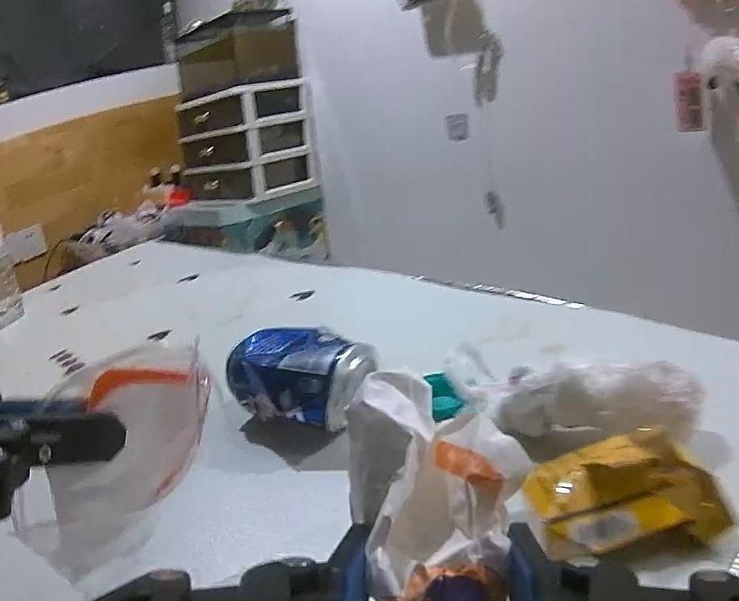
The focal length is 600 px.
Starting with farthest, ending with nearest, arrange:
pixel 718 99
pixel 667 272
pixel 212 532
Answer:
pixel 667 272 > pixel 718 99 > pixel 212 532

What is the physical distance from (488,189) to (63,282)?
0.856 meters

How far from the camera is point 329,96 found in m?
1.450

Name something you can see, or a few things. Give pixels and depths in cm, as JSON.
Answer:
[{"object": "crumpled white-and-orange wrapper", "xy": [440, 500], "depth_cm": 12.6}]

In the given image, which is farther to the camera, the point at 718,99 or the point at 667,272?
the point at 667,272

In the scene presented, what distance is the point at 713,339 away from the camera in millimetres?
430

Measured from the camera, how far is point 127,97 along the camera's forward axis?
1.710 metres

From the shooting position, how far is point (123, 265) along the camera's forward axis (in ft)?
3.434

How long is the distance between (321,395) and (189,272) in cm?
59.9

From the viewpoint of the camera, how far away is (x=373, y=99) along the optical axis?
4.425 ft

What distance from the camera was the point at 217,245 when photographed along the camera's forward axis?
1.433 meters

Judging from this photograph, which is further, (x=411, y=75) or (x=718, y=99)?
(x=411, y=75)

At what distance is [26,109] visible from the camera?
1.491 m

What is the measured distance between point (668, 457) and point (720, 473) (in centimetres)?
5.9

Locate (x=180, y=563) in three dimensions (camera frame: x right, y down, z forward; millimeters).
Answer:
(-106, 138, 291)

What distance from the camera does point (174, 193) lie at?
1.648 metres

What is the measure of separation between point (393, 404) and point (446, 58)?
115.6 centimetres

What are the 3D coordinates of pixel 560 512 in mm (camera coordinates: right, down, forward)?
(83, 92, 240)
